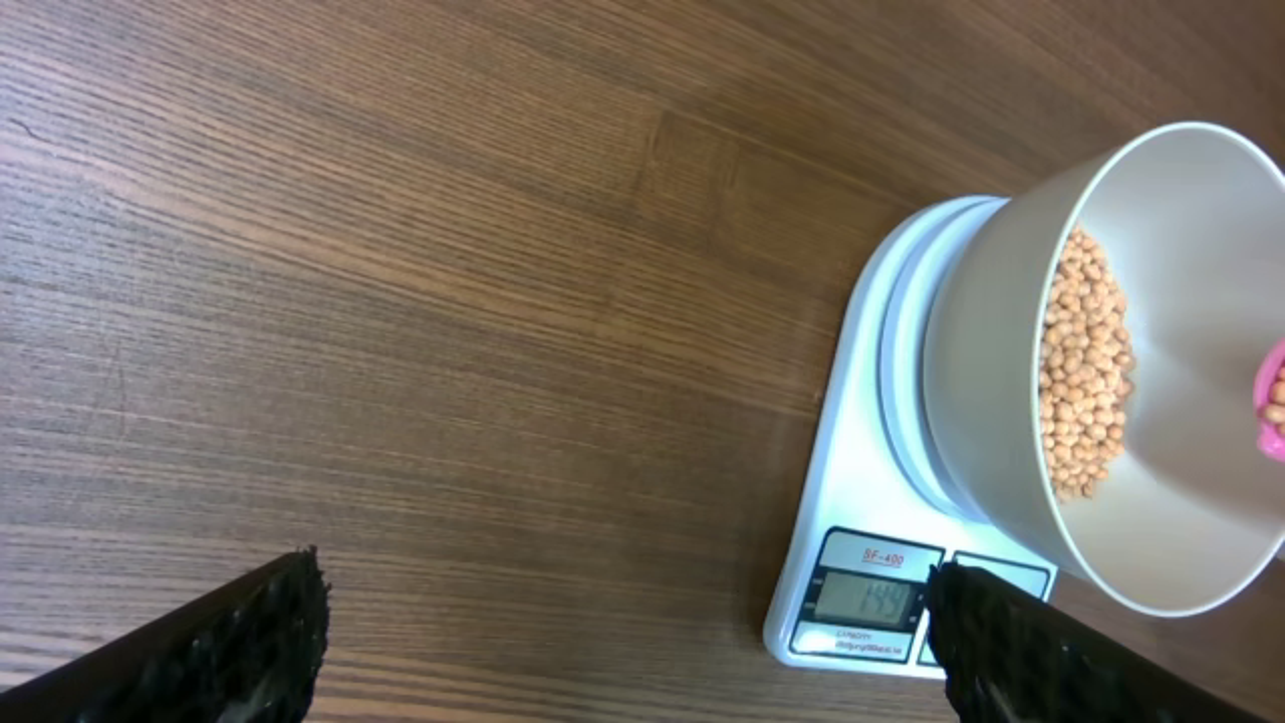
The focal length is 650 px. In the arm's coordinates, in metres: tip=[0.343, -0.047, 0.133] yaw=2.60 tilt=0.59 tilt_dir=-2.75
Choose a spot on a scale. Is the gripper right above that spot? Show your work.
Scale: pixel (890, 521)
Going straight down, the gripper lands at: (492, 461)
Gap right in the image ≈ 0.160 m
Gap up in the image ≈ -0.030 m
Image right, in the arm's axes = (cos(yaw), sin(yaw)) = (cos(2.60), sin(2.60)) = (-0.857, 0.516)
Image up, in the arm's axes = (-sin(yaw), cos(yaw)) = (-0.516, -0.857)
Move = gap right × image right + gap up × image up = 0.160 × (-0.857, 0.516) + (-0.030) × (-0.516, -0.857) = (-0.122, 0.108) m
New position = tip + move = (0.343, -0.047) + (-0.122, 0.108) = (0.221, 0.061) m
Distance to move = √((-0.122)² + 0.108²) = 0.163 m
Lined up (within 0.02 m)? 0.163 ≥ 0.02, so no
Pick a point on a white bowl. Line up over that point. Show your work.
White bowl: pixel (1175, 533)
Going straight down, the gripper lands at: (492, 461)
Gap right in the image ≈ 0.253 m
Gap up in the image ≈ -0.030 m
Image right, in the arm's axes = (cos(yaw), sin(yaw)) = (cos(2.60), sin(2.60)) = (-0.857, 0.516)
Image up, in the arm's axes = (-sin(yaw), cos(yaw)) = (-0.516, -0.857)
Move = gap right × image right + gap up × image up = 0.253 × (-0.857, 0.516) + (-0.030) × (-0.516, -0.857) = (-0.201, 0.156) m
New position = tip + move = (0.343, -0.047) + (-0.201, 0.156) = (0.142, 0.109) m
Distance to move = √((-0.201)² + 0.156²) = 0.254 m
Already lined up (within 0.02 m)? 0.254 ≥ 0.02, so no
